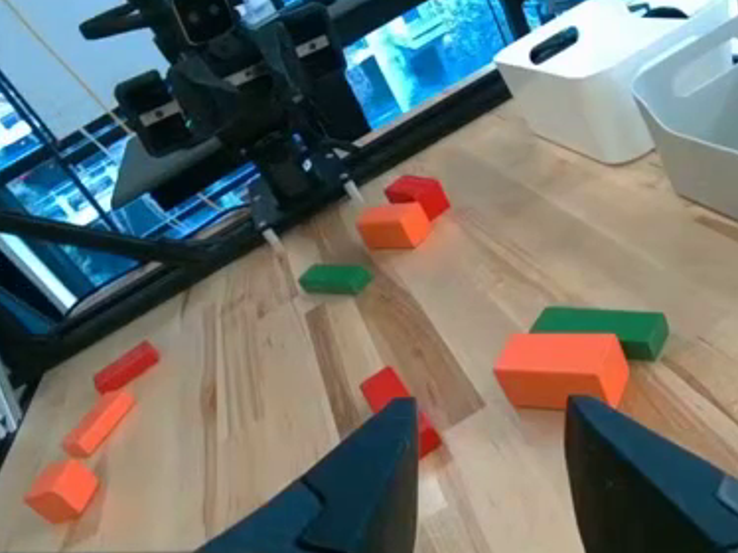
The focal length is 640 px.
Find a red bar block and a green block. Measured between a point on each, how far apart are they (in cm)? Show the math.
Red bar block: at (383, 382), depth ≈ 40.3 cm
Green block: at (638, 328), depth ≈ 34.0 cm
Offset across the image ≈ 14.5 cm
Depth offset = 40.3 − 34.0 = 6.3 cm
Distance = √(offset across the image² + depth offset²) = √(14.5² + 6.3²) = 15.8 cm
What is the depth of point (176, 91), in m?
0.515
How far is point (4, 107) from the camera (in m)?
3.227
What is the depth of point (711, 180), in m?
0.390
